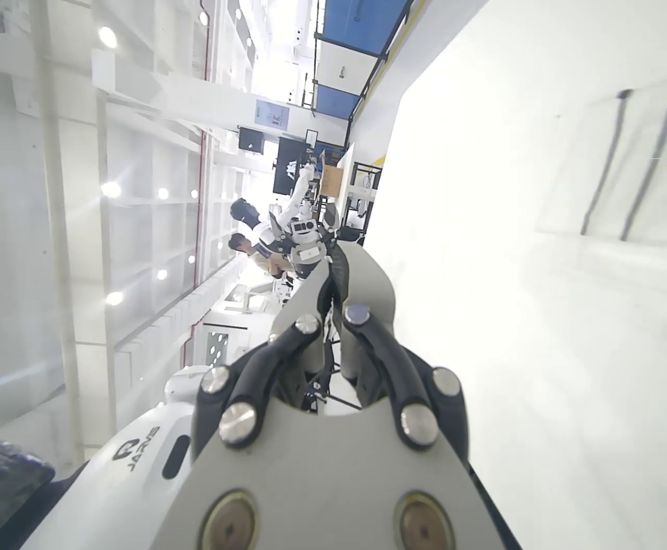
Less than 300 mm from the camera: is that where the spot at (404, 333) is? no
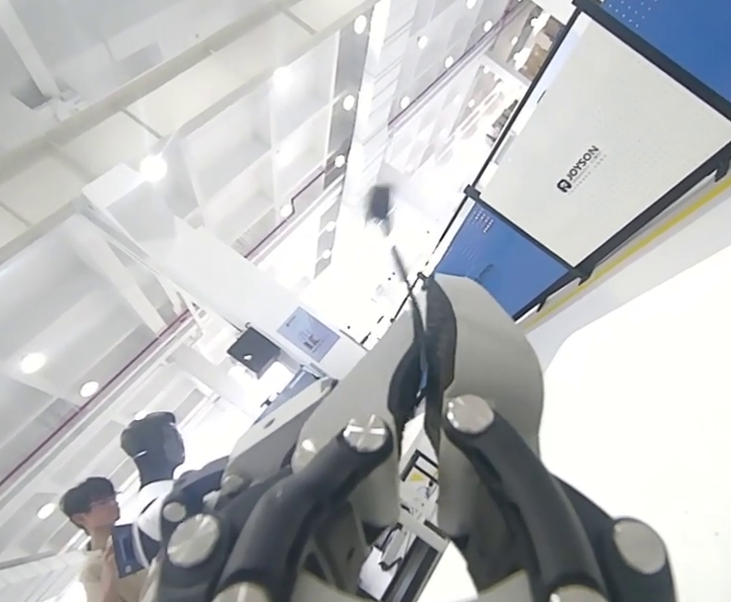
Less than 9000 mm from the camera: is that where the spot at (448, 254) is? yes
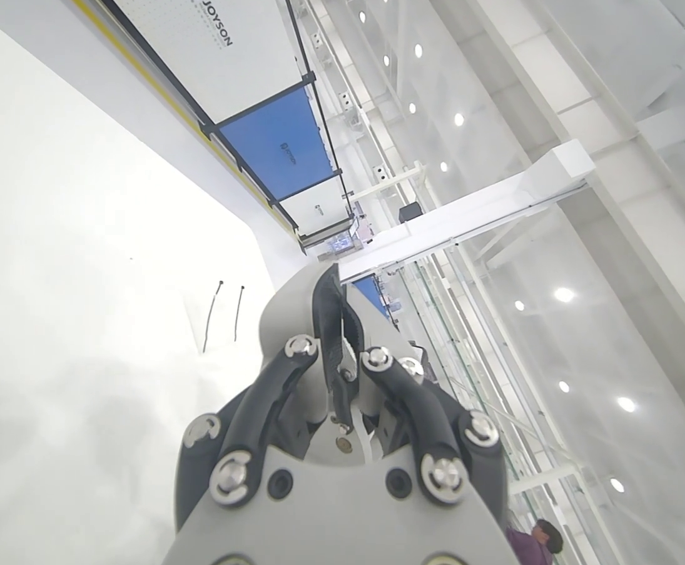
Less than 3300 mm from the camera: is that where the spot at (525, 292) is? no
